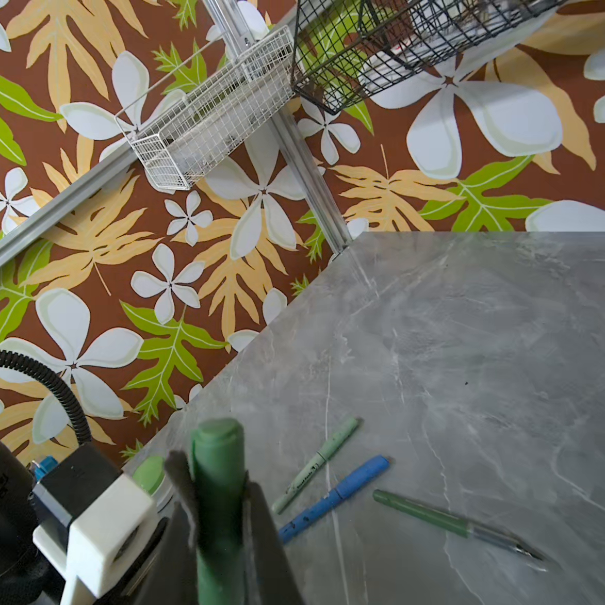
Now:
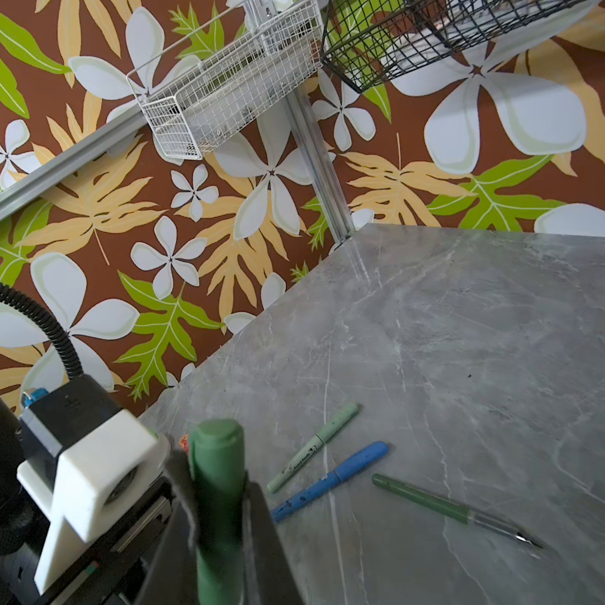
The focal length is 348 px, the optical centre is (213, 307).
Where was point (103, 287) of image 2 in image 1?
[107, 316]
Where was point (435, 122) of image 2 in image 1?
[415, 132]
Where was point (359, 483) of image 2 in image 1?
[360, 500]
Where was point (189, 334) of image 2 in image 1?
[193, 356]
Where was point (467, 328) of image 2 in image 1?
[462, 334]
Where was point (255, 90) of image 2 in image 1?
[236, 118]
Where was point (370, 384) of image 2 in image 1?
[369, 397]
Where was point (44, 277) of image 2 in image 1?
[49, 312]
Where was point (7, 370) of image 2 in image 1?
[19, 405]
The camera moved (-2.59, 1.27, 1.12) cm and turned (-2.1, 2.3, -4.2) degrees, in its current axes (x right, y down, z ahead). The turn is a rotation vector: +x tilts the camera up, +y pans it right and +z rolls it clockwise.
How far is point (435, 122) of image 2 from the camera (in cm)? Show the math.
In image 1: (415, 132)
Lens distortion: small, but non-square pixels can throw off triangulation
Estimated depth ≈ 50.8 cm
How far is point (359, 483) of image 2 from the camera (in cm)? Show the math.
In image 1: (360, 500)
Lens distortion: small, but non-square pixels can throw off triangulation
Estimated depth ≈ 35.3 cm
